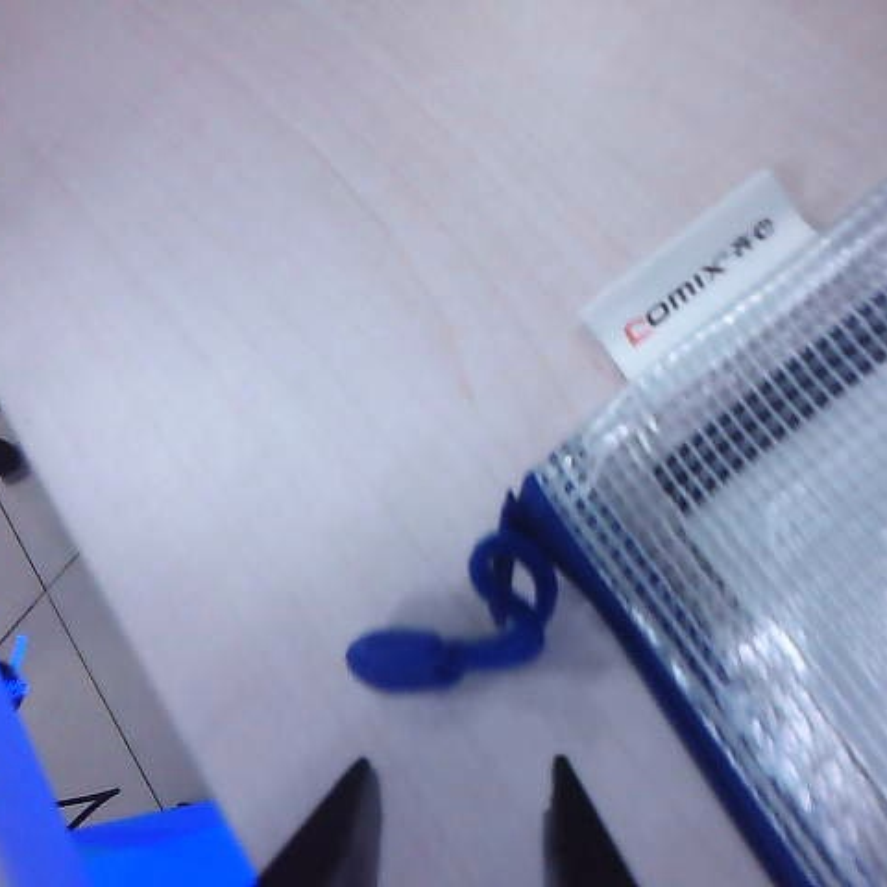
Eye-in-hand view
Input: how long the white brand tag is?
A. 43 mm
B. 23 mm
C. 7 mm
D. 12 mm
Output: A. 43 mm
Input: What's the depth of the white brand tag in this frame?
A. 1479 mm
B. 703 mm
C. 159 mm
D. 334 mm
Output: C. 159 mm
